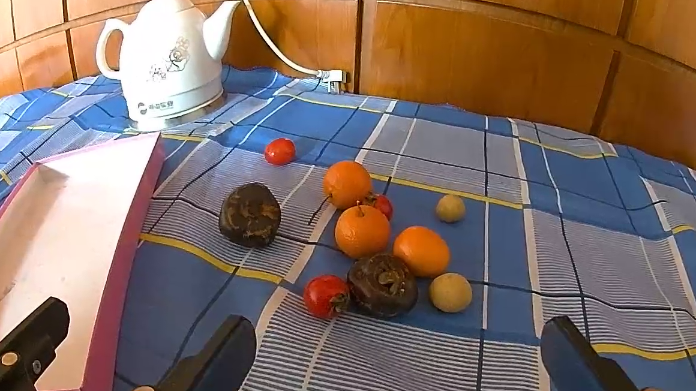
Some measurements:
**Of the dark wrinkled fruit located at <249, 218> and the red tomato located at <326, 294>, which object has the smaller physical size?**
the red tomato

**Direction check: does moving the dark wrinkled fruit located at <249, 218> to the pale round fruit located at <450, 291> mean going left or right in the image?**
right

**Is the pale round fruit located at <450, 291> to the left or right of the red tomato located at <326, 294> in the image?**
right

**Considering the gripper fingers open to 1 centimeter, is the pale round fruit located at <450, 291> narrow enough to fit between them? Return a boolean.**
false

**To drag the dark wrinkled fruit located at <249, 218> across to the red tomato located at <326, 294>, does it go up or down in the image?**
down

